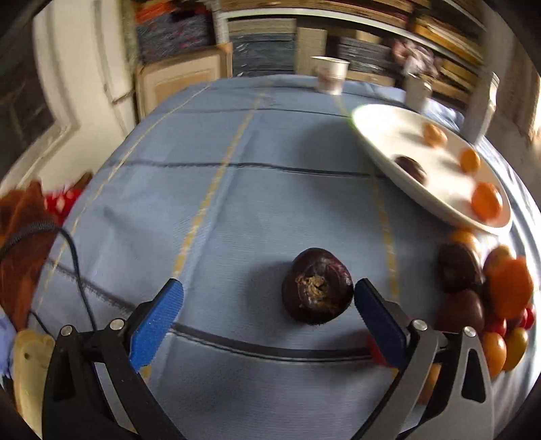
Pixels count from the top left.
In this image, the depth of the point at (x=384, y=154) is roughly 153 mm.
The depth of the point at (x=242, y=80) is 449 mm.
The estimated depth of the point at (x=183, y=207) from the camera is 176 mm.
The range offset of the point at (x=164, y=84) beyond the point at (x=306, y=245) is 806 mm.
